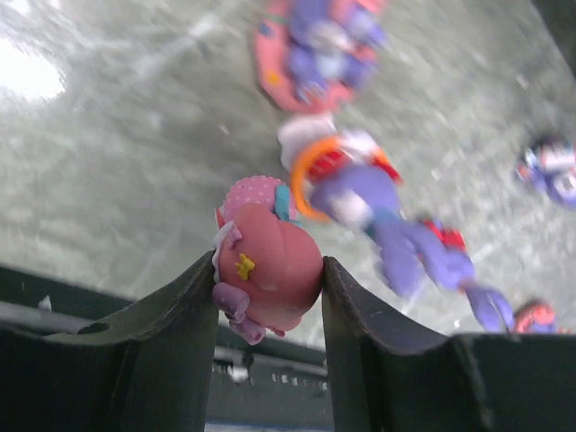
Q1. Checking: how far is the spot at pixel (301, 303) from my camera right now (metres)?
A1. 0.127 m.

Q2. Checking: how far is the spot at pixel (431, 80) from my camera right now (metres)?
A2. 0.222 m.

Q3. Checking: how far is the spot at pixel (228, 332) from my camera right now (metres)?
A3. 0.272 m.

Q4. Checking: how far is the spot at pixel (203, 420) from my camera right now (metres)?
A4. 0.115 m.

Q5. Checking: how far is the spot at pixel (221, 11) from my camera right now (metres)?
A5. 0.163 m.

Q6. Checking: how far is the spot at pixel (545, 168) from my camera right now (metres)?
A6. 0.272 m.

